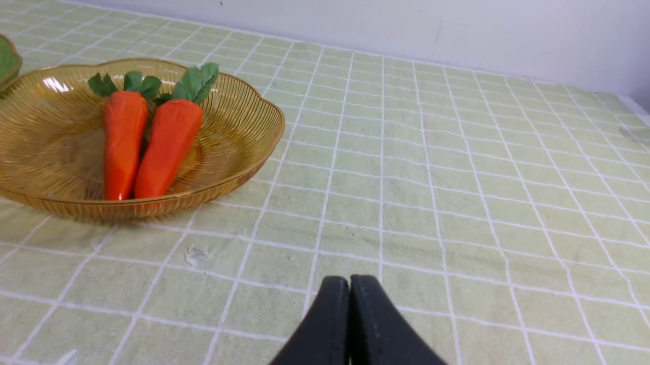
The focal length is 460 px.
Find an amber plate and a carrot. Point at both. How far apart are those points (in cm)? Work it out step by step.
Amber plate: at (51, 105), depth ≈ 41.8 cm
Carrot: at (176, 123), depth ≈ 39.2 cm
Offset across the image ≈ 12.4 cm
Depth offset = 41.8 − 39.2 = 2.6 cm
Total distance = √(offset across the image² + depth offset²) = √(12.4² + 2.6²) = 12.7 cm
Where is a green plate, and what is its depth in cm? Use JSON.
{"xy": [10, 57], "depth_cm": 44.7}
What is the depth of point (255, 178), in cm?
40.2
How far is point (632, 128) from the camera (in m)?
0.632
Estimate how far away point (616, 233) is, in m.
0.411
